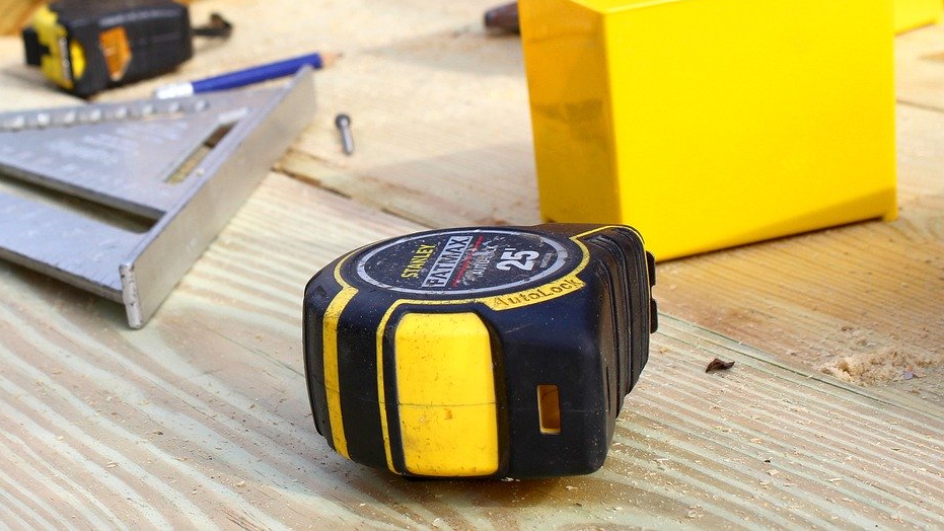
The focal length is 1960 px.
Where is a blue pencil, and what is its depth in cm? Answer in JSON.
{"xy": [244, 76], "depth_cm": 76.6}
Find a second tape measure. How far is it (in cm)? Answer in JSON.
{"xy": [479, 350], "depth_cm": 46.0}
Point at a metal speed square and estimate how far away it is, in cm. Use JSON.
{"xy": [66, 178], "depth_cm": 65.9}
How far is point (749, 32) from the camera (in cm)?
56.8
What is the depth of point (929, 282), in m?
0.55
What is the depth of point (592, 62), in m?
0.57
